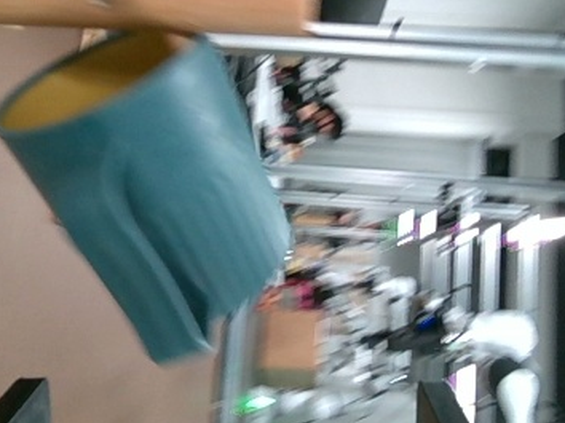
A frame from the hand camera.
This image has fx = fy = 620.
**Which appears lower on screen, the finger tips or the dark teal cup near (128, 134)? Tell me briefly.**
In the image, the finger tips appear lower than the dark teal cup near (128, 134).

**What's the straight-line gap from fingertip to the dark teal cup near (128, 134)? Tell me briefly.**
0.075 m.

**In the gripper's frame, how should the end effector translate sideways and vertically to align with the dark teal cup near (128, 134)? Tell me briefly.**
It's 0.030 m to the left and 0.068 m up.

